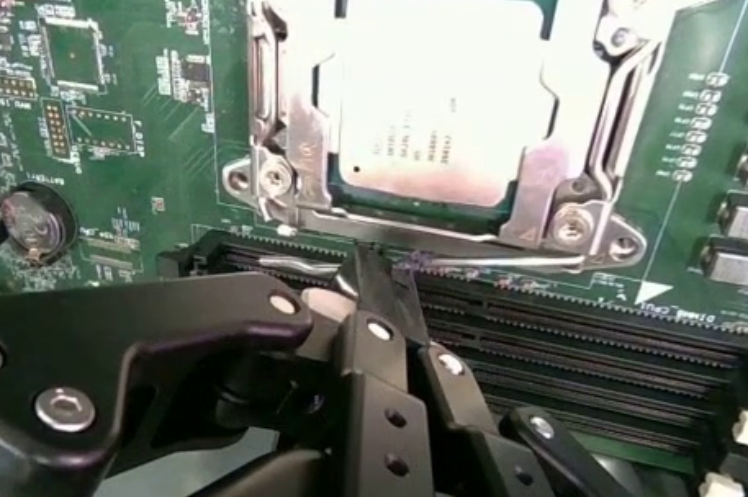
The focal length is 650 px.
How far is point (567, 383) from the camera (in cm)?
16.7
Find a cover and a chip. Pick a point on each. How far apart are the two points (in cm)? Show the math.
Cover: pixel (287, 102), depth ≈ 14.5 cm
Chip: pixel (444, 102), depth ≈ 13.4 cm
Difference across the image ≈ 3.3 cm
Depth difference = 14.5 − 13.4 = 1.1 cm
Straight-line distance = √(difference across the image² + depth difference²) = √(3.3² + 1.1²) = 3.5 cm
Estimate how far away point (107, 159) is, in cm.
17.7
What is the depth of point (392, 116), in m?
0.138
